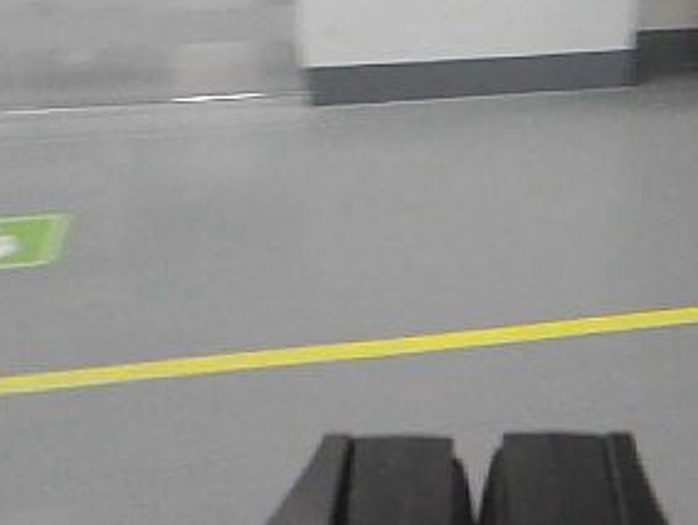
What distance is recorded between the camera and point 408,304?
2.204 m

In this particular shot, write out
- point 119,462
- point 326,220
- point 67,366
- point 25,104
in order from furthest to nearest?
1. point 25,104
2. point 326,220
3. point 67,366
4. point 119,462

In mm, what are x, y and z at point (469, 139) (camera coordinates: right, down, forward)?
(300, -307, 3024)

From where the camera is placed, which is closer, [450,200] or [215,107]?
[450,200]

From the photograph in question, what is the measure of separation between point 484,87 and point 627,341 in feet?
4.821

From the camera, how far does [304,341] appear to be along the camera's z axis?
2.089 metres

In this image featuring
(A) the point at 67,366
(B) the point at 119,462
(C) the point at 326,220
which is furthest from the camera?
(C) the point at 326,220

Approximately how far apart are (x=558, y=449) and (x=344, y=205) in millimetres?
2519

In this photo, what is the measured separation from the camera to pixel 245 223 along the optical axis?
8.451 ft

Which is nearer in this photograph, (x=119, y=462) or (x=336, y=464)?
(x=336, y=464)

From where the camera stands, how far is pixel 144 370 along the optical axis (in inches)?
79.65

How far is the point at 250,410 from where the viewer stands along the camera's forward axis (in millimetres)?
1901

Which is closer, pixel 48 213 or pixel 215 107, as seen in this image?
pixel 48 213

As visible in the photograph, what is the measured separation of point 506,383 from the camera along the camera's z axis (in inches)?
76.29

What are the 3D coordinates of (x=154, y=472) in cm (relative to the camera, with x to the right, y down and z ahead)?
(-26.8, 28.9, 176.4)

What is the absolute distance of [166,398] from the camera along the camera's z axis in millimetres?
1943

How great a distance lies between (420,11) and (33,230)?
48.87 inches

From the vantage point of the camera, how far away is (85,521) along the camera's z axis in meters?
1.667

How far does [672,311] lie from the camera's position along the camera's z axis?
2142mm

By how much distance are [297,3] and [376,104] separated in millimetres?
345

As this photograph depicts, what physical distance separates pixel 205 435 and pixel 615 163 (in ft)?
4.559

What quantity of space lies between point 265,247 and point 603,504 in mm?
2350

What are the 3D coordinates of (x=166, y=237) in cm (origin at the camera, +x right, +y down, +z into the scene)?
(-36.7, -5.2, 252.0)
